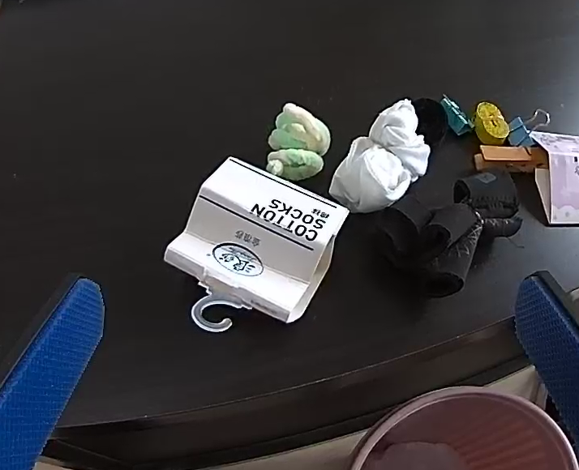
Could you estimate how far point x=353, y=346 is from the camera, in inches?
9.3

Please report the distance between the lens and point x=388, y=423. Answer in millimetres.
377

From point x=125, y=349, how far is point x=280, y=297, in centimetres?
8.2

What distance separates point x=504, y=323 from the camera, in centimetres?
24.8

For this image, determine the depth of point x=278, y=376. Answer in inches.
9.0

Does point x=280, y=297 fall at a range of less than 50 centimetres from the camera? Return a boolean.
True

